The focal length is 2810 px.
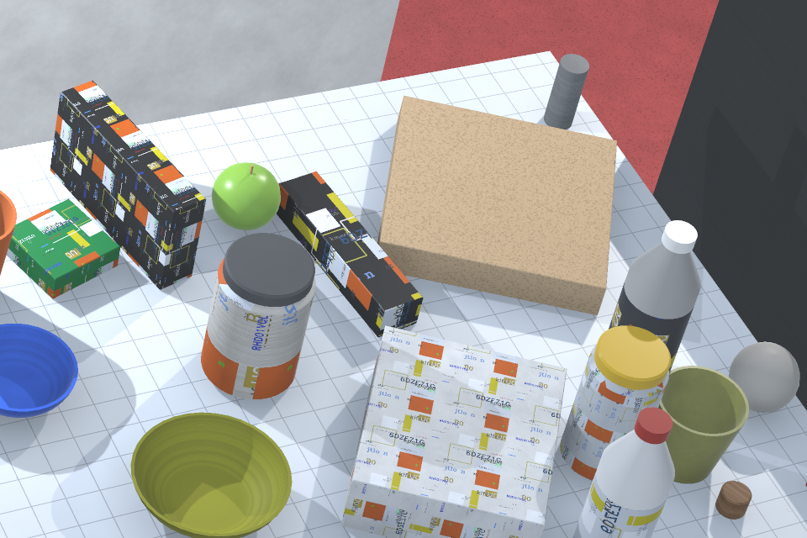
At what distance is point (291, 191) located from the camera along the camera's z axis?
8.889 feet

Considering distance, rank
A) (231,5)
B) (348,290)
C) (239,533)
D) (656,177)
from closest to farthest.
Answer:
1. (239,533)
2. (348,290)
3. (231,5)
4. (656,177)

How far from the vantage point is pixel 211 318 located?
8.280 ft

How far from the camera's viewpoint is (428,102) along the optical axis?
283.8cm

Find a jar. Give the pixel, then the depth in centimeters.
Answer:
(258, 316), 247.5 centimeters

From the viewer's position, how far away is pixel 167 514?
2436 mm

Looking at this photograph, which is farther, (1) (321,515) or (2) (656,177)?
(2) (656,177)

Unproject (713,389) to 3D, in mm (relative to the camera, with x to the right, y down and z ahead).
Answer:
(285, 111, 2587)

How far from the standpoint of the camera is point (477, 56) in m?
4.433

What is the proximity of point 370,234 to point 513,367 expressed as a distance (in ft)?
0.837

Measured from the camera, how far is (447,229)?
271.0 cm

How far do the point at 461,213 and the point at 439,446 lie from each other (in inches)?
13.03

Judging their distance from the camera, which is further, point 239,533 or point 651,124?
point 651,124

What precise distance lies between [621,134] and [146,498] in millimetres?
2059

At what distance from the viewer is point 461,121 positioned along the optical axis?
282.6 centimetres

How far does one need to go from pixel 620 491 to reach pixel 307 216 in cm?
47.7

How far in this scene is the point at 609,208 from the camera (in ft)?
9.106

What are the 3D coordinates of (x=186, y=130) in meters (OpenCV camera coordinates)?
(-0.216, -0.137, 2.797)
